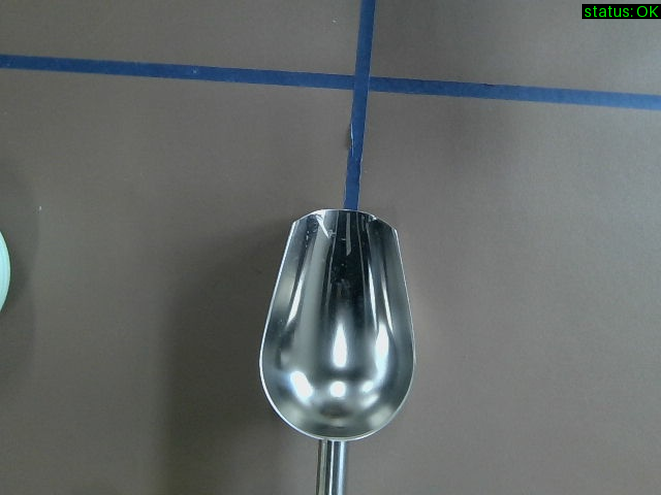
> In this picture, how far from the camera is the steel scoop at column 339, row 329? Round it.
31 cm
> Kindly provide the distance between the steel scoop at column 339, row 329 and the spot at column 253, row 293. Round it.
7 cm
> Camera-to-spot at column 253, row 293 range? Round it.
34 cm
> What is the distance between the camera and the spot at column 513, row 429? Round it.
34 cm
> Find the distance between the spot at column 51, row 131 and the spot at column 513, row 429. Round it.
40 cm
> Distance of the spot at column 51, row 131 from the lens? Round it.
35 cm
